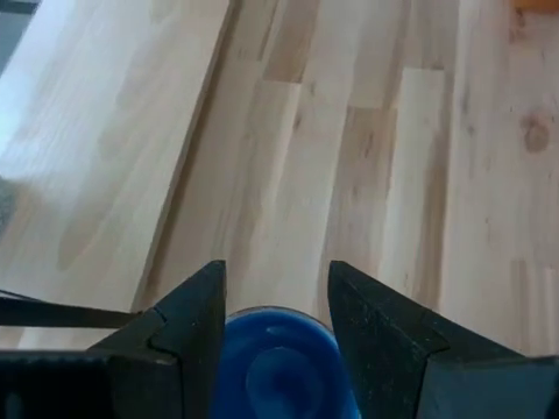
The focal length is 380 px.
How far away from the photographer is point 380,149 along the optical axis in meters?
0.327

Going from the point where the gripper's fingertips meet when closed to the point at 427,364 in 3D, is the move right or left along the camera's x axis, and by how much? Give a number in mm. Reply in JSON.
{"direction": "right", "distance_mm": 23}

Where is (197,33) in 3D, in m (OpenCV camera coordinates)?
(-0.073, -0.155, 0.328)

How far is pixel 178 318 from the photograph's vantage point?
0.225ft

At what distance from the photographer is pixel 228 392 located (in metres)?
0.249

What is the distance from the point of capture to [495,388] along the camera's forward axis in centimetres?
4.9

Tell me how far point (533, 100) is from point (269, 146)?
226mm

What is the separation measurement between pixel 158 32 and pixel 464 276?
0.323m

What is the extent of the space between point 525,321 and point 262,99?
0.889 ft

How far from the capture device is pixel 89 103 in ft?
1.009

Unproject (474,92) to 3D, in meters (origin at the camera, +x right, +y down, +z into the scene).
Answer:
(0.168, -0.102, 0.341)

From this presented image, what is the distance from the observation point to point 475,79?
0.346 metres

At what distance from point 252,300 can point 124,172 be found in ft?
0.456

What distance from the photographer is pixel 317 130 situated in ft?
1.106

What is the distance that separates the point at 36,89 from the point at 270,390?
0.317m

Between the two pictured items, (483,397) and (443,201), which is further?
(443,201)

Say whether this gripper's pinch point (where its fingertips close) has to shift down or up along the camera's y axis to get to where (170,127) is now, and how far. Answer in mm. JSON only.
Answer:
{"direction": "up", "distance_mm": 85}

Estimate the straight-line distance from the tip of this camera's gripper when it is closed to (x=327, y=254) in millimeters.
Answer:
191

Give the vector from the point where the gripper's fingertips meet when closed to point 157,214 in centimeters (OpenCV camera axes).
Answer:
(-9.0, -1.6, 15.8)

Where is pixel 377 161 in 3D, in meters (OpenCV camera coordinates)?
(0.081, -0.040, 0.323)

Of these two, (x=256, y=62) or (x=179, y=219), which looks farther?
(x=256, y=62)

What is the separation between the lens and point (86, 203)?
0.899 feet

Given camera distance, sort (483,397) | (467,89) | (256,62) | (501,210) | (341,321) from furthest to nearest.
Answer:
(256,62) > (467,89) > (501,210) > (341,321) > (483,397)

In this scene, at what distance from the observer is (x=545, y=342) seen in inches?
10.51

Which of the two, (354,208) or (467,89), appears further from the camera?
(467,89)

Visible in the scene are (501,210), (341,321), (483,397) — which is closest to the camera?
(483,397)

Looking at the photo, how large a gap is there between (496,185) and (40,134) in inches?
14.67
